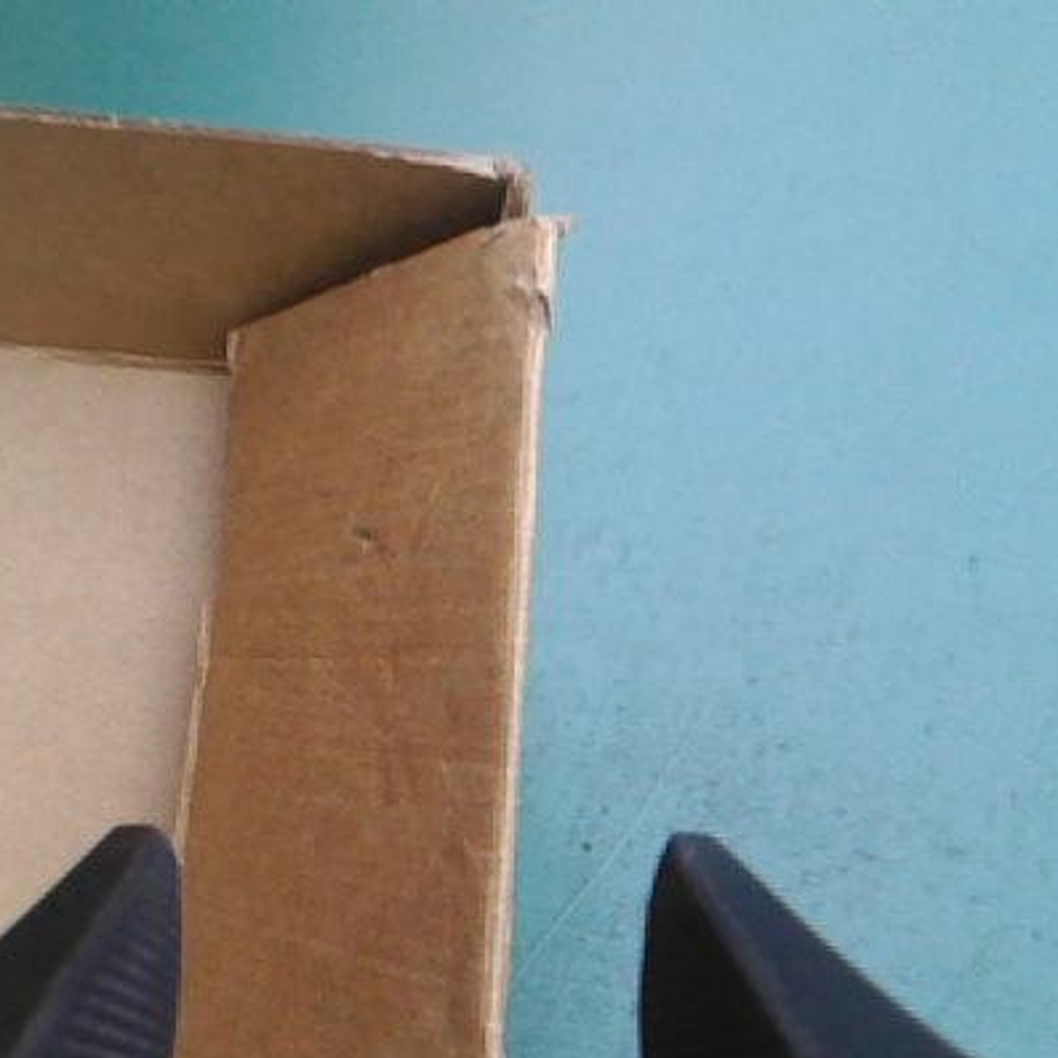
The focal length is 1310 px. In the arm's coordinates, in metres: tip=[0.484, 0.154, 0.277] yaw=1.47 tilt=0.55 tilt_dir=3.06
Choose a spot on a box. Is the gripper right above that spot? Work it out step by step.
Box: pixel (35, 481)
Going straight down, the gripper lands at: (406, 867)
Error right in the picture ≈ -0.089 m
Error up in the picture ≈ 0.088 m
Picture right, in the arm's axes = (cos(yaw), sin(yaw)) = (cos(1.47), sin(1.47)) = (0.101, 0.995)
Picture up, in the arm's axes = (-sin(yaw), cos(yaw)) = (-0.995, 0.101)
Move = error right * picture right + error up * picture up = -0.089 * (0.101, 0.995) + 0.088 * (-0.995, 0.101) = (-0.097, -0.080) m
New position = tip + move = (0.484, 0.154) + (-0.097, -0.080) = (0.387, 0.074) m
Length of the move = sqrt((-0.097)^2 + (-0.080)^2) = 0.126 m
Lined up (within 0.02 m)? 0.126 >= 0.02, so no
